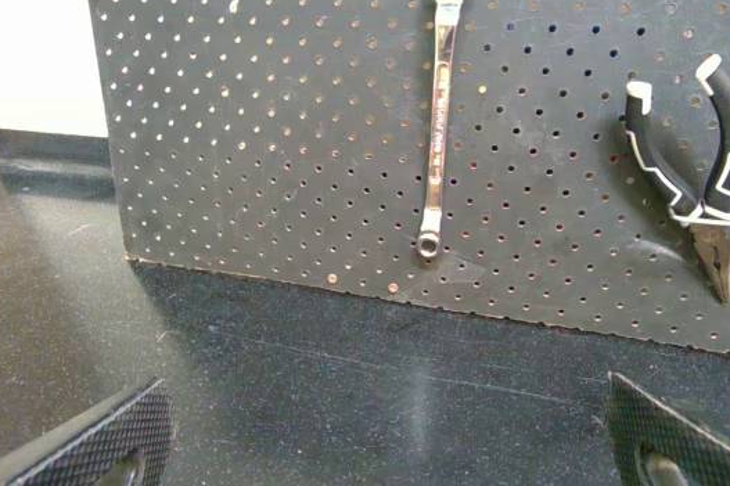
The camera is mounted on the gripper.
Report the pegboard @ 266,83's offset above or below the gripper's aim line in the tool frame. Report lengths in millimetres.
up: 27 millimetres
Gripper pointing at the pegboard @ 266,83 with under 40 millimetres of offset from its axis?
no
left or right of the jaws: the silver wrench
right
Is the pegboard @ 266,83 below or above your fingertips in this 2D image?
above
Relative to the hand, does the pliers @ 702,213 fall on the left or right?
right
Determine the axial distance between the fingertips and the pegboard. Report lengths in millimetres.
about 280 millimetres
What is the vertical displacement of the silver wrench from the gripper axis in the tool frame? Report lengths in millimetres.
up: 65 millimetres
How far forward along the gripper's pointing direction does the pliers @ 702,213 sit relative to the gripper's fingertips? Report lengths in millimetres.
about 201 millimetres
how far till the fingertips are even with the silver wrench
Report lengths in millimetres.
about 241 millimetres
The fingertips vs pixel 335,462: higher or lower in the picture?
higher
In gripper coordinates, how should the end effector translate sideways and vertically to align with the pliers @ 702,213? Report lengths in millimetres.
right: 192 millimetres, down: 38 millimetres
